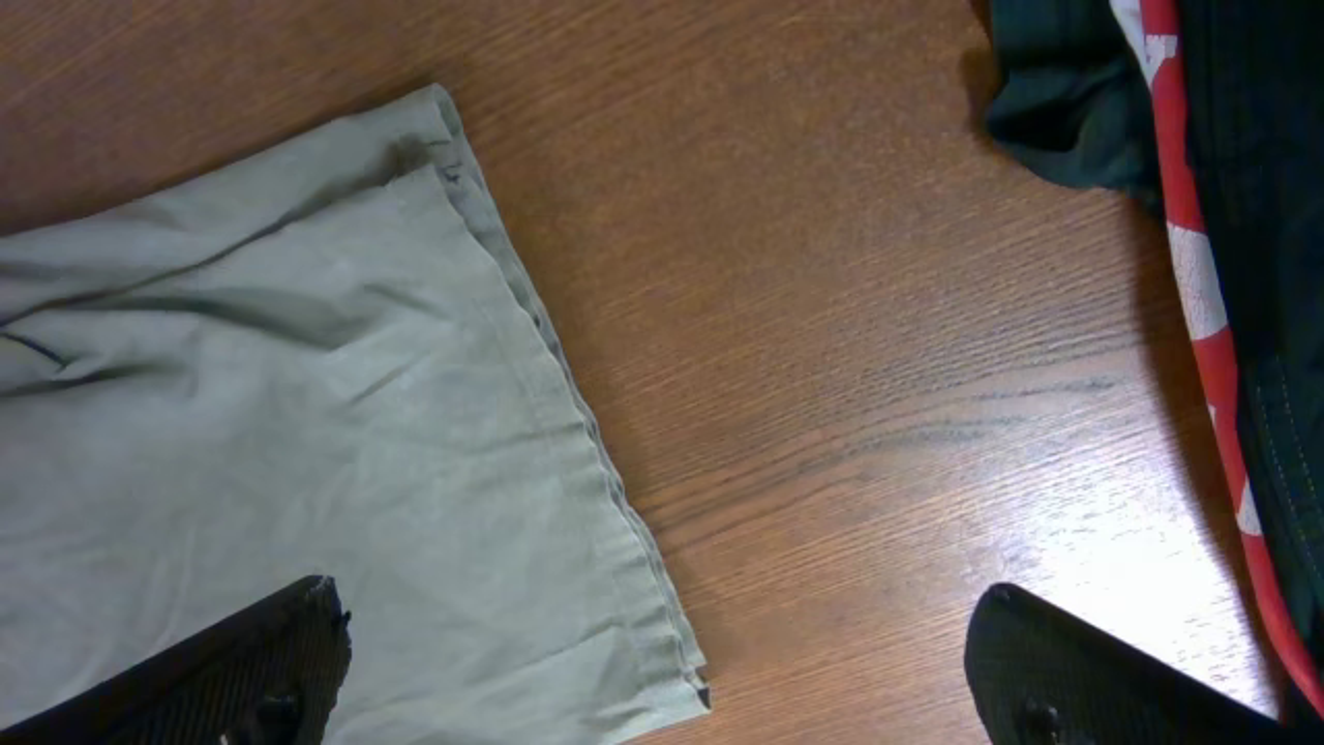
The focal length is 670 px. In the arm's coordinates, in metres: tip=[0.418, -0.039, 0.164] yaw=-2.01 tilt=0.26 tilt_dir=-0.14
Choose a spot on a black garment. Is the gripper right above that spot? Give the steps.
Black garment: pixel (1068, 116)
Where the gripper would land: (692, 379)
Error right in the picture ≈ 0.125 m
Error up in the picture ≈ 0.095 m
Picture right, in the arm's axes = (cos(yaw), sin(yaw)) = (cos(-2.01), sin(-2.01)) = (-0.425, -0.905)
Picture up, in the arm's axes = (-sin(yaw), cos(yaw)) = (0.905, -0.425)
Move = error right × picture right + error up × picture up = 0.125 × (-0.425, -0.905) + 0.095 × (0.905, -0.425) = (0.033, -0.153) m
Goal = tip + move = (0.418, -0.039) + (0.033, -0.153) = (0.451, -0.192) m
Length of the move = √(0.033² + (-0.153)²) = 0.157 m
Lined up (within 0.02 m)? 0.157 ≥ 0.02, so no
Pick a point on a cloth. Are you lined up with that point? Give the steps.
Cloth: pixel (292, 406)
Where the gripper would land: (692, 379)
Error right in the picture ≈ -0.169 m
Error up in the picture ≈ -0.016 m
Picture right, in the arm's axes = (cos(yaw), sin(yaw)) = (cos(-2.01), sin(-2.01)) = (-0.425, -0.905)
Picture up, in the arm's axes = (-sin(yaw), cos(yaw)) = (0.905, -0.425)
Move = error right × picture right + error up × picture up = -0.169 × (-0.425, -0.905) + (-0.016) × (0.905, -0.425) = (0.057, 0.160) m
Goal = tip + move = (0.418, -0.039) + (0.057, 0.160) = (0.475, 0.121) m
Length of the move = √(0.057² + 0.160²) = 0.170 m
Lined up (within 0.02 m)? 0.170 ≥ 0.02, so no
